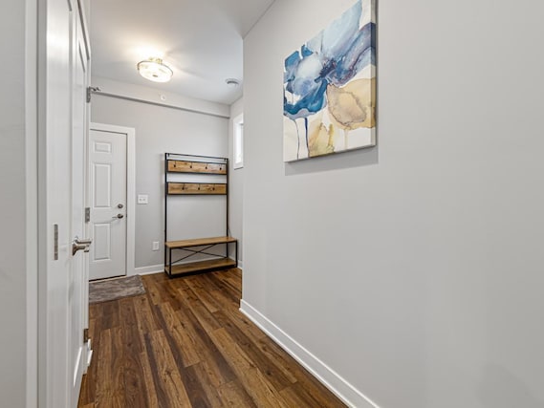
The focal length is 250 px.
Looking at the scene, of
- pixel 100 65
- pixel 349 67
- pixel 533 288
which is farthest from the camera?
pixel 100 65

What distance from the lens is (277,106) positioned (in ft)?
6.45

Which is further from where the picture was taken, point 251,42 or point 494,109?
point 251,42

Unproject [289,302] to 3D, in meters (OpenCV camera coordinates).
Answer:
(0.13, 0.73, 1.86)

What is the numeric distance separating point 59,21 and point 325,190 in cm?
132

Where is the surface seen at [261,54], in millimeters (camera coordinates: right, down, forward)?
(-86, -1275, 2169)

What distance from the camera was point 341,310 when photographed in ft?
4.70

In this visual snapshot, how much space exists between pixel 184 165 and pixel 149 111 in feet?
2.90

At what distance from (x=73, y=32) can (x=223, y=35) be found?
1.68 metres

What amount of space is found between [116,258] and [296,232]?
288 centimetres

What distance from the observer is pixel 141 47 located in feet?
8.77

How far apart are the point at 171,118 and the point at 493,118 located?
386cm

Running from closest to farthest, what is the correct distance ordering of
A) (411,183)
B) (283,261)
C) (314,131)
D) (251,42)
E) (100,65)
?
1. (411,183)
2. (314,131)
3. (283,261)
4. (251,42)
5. (100,65)

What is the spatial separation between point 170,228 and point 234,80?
230 cm

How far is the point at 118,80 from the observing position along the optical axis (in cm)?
341

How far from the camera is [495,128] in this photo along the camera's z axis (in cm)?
85

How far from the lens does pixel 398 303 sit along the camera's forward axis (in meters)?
1.14

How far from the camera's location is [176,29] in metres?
2.37

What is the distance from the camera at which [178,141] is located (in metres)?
3.87

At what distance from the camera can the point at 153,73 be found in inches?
111

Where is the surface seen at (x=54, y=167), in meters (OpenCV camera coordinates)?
(-0.62, -0.10, 0.75)

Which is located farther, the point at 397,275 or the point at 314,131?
the point at 314,131

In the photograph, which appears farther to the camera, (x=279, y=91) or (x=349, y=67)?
(x=279, y=91)
